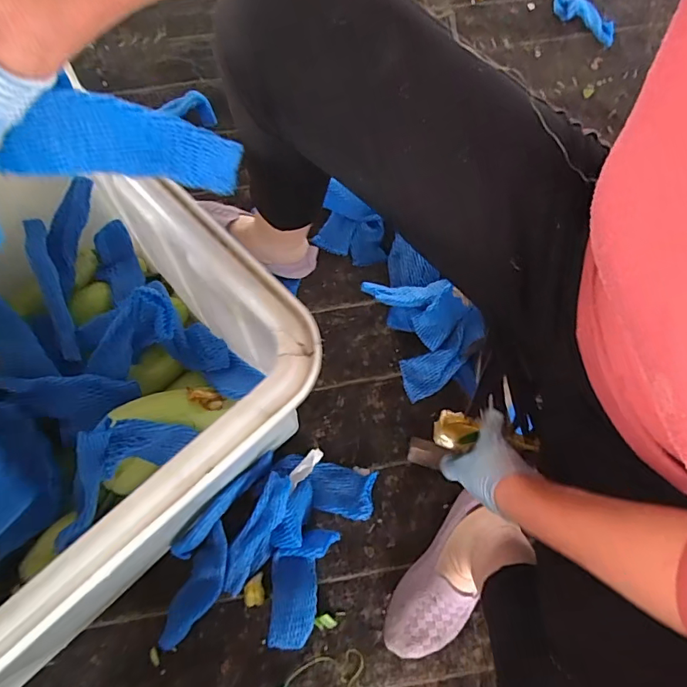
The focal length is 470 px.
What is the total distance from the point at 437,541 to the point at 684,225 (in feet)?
1.643

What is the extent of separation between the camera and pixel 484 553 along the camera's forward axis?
0.519 m

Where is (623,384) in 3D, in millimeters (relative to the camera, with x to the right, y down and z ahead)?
(197, 29, 333)

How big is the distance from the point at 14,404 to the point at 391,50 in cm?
52.7

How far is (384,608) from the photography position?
2.010ft

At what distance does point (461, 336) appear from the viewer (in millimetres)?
686

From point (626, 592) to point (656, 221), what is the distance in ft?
0.835

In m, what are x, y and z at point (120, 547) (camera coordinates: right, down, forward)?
(-0.146, 0.134, 0.307)

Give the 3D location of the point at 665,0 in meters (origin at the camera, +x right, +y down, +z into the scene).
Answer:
(0.673, -0.718, 0.983)

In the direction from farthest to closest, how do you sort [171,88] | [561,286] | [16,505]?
[171,88]
[561,286]
[16,505]

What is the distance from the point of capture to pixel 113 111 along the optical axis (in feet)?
1.045

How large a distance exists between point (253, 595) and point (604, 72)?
1095mm

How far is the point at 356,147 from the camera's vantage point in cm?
37.3

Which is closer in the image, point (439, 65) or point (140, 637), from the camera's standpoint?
point (439, 65)

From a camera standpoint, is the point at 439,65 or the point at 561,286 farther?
the point at 561,286

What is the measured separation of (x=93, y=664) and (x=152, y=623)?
0.261ft

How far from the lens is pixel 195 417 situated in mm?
512

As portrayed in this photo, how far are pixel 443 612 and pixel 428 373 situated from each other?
303 mm

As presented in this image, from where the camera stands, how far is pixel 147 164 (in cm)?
34.7

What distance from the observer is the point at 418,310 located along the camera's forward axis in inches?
27.01

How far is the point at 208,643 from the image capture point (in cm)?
59.6

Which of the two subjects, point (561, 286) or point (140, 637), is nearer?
point (561, 286)

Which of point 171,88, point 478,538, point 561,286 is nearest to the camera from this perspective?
point 561,286
